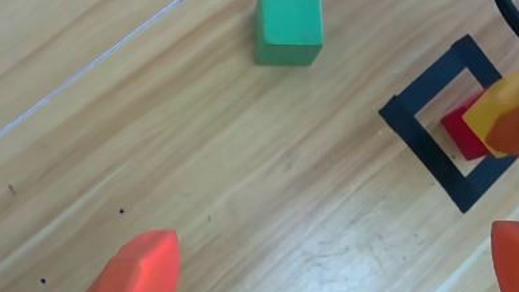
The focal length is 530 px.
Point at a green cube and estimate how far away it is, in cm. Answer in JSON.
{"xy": [288, 16], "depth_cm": 34.9}
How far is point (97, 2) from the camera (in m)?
0.364
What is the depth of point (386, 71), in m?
0.405
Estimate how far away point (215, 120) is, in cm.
37.5
